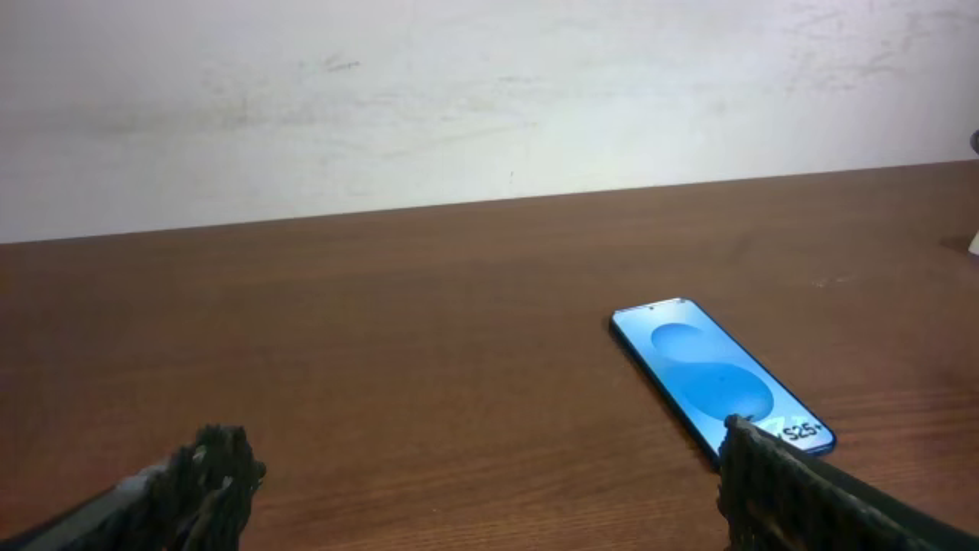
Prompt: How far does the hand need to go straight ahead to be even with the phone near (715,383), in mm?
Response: 194

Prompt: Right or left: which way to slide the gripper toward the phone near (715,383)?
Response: right

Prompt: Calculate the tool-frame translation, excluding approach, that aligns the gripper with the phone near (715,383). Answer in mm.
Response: right by 150, then down by 136

